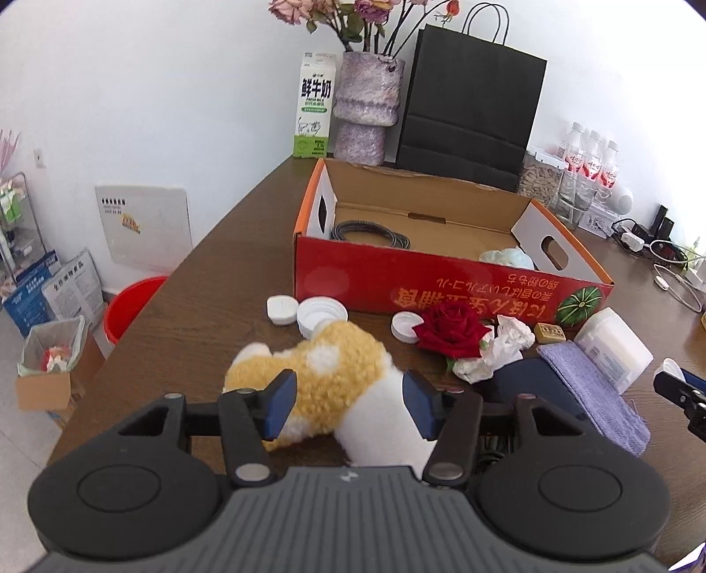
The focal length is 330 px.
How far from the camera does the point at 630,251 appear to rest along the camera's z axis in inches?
22.65

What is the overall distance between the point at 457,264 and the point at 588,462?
215mm

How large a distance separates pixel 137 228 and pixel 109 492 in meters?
1.17

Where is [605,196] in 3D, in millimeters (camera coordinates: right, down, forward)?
(649, -250, 627)

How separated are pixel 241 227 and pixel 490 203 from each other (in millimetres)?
358

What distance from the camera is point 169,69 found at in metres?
0.62

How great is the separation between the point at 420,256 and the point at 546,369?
0.14 m

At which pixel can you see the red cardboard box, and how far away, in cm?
(441, 281), 26.7 cm

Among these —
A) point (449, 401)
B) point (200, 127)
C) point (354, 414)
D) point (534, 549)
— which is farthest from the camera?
point (200, 127)

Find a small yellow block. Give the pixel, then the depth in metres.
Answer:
(548,333), 0.285 metres

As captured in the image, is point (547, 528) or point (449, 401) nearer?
point (547, 528)

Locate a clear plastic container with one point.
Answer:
(614,348)

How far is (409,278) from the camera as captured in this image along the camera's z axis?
26.7cm

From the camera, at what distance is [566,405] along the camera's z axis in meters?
0.20

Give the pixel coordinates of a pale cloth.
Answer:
[508,258]

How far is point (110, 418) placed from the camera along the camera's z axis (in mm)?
177

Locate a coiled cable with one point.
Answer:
(369,228)

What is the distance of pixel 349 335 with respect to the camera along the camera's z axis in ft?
0.62

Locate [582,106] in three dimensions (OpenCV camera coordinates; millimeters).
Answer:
(557, -452, 546)

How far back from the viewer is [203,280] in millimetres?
306

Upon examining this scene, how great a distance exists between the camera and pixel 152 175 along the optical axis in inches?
32.46

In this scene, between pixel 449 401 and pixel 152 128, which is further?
pixel 152 128
